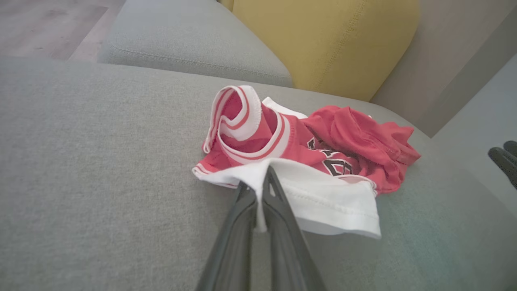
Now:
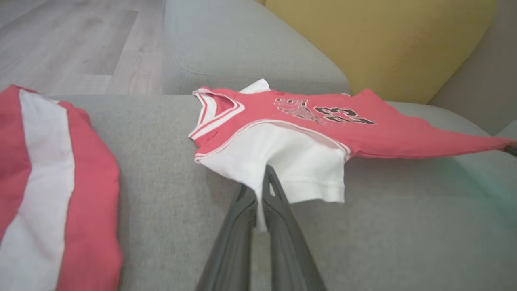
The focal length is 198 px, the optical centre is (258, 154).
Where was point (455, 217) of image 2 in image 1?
hidden
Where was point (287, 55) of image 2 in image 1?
[228, 45]
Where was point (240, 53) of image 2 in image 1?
[176, 37]
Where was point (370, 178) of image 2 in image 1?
hidden
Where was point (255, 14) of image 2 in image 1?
[210, 12]
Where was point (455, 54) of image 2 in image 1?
[386, 53]
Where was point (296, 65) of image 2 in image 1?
[235, 54]
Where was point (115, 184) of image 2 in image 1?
out of view
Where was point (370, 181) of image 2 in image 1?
hidden
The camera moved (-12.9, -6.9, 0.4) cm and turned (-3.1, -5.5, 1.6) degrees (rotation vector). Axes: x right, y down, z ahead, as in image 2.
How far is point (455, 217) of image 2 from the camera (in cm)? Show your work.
Match in image 1: hidden, so can't triangulate
Depth by eye ~ 23.5 cm
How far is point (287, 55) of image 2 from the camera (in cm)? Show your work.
Match in image 1: (228, 45)
Lens distortion: small
Without the rotation = (228, 45) rotated by (3.1, 5.5, -1.6) degrees = (243, 33)
Parallax in x = 243 - 287 = -44 px
Pixels from centre = 243 - 258 = -15 px
Depth = (focal length * move right - pixels from centre * move ahead) / parallax = (198 * (-12.9) - (-15) * 0.4) / (-44) = (-2554.2 - (-6)) / (-44) = -2548.2 / (-44) = 57.9 cm
